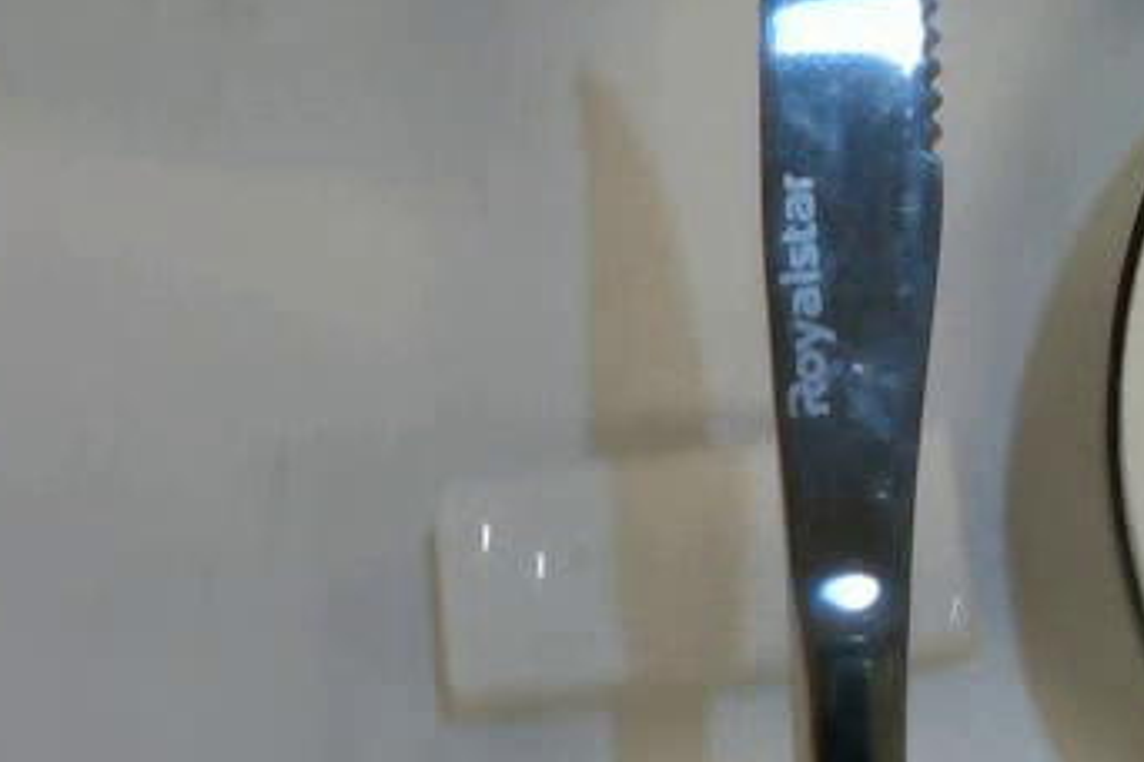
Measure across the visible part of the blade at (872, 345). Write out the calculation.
Real size: about 1.3 cm
Edge pixels: (774, 345), (928, 345)
Size in pixels = 928 - 774 = 154 px
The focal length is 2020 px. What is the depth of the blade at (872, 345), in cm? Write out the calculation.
Distance = focal length * real size / size in pixels = 2020 * 1.3 / 154 = 17.1 cm
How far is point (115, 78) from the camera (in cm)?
32.6
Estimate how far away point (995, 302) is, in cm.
29.6
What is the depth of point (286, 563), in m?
0.306
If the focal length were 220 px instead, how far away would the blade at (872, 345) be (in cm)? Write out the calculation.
Distance = focal length * real size / size in pixels = 220 * 1.3 / 154 = 1.9 cm
